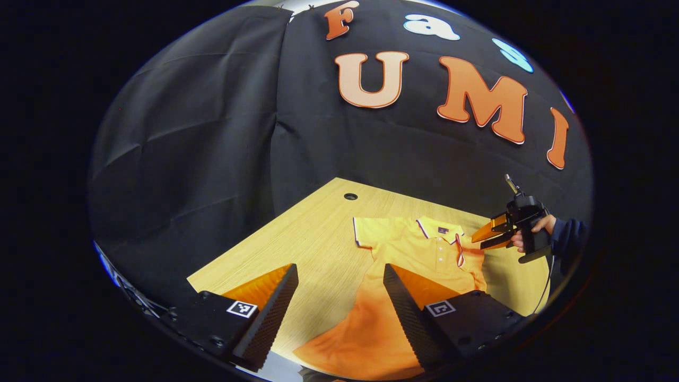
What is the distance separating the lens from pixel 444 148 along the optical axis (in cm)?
53.5

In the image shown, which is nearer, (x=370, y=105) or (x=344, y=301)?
(x=344, y=301)

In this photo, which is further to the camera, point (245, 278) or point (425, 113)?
point (425, 113)

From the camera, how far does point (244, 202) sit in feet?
2.325

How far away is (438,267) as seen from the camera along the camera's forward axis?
1.122 ft

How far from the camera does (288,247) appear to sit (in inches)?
15.56

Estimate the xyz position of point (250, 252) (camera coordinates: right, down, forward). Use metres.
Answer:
(-0.214, 0.158, 0.348)

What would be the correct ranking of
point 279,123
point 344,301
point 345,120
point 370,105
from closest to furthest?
1. point 344,301
2. point 370,105
3. point 345,120
4. point 279,123

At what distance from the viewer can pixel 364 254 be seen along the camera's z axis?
0.396 meters

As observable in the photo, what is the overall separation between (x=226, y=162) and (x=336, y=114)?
54.0 centimetres

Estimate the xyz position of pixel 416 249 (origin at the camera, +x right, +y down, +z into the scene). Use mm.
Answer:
(210, 170, 411)

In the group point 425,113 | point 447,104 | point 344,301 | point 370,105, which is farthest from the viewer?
point 370,105

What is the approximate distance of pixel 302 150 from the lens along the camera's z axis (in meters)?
0.791

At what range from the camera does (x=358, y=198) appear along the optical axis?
0.689 metres

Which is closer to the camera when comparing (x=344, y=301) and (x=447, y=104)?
(x=344, y=301)

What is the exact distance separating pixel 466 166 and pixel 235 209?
1.003 m

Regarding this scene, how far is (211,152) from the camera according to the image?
20.65 inches

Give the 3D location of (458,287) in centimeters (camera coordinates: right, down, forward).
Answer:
(28.1, 25.1, 26.9)

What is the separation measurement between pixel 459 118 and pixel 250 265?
0.803 m

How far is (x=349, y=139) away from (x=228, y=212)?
2.181ft

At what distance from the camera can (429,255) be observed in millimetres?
386

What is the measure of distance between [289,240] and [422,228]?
1.343 feet

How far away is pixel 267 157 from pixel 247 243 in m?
0.534
